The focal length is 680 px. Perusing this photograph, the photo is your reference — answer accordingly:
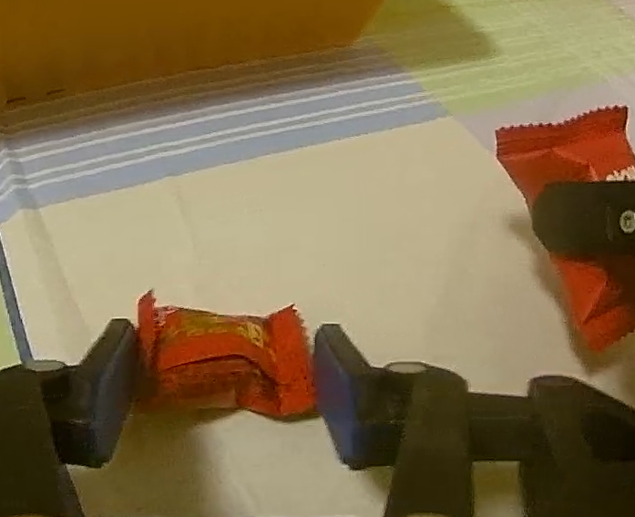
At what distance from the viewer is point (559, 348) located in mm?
196

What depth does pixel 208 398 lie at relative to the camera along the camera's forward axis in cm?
16.6

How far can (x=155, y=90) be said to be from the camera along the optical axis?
25.1 cm

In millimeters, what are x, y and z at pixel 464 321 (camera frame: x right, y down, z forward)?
(44, 19, 199)

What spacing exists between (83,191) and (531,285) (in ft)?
0.486

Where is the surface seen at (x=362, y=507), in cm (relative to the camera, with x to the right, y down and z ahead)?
(1.2, 6.0, 15.8)

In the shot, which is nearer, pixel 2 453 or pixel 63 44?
pixel 2 453

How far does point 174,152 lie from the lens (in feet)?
0.755

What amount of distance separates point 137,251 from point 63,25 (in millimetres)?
81

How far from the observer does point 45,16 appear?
0.199 metres

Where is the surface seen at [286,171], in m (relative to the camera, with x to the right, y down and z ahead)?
(-0.011, -0.030, 0.232)

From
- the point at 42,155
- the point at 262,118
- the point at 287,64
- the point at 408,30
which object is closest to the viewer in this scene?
the point at 42,155

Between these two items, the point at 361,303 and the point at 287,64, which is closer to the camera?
the point at 361,303

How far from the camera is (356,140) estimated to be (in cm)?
24.7

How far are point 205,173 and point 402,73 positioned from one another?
104mm

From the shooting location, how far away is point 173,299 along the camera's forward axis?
0.626 ft

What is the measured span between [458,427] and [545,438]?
0.040 feet

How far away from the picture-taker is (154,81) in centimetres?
25.4

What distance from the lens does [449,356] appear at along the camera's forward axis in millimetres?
190

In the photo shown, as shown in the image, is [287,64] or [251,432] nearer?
[251,432]

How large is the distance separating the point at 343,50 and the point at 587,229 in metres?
0.158

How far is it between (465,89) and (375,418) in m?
0.206

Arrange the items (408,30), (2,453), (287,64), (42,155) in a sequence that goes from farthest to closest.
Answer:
(408,30) > (287,64) > (42,155) > (2,453)
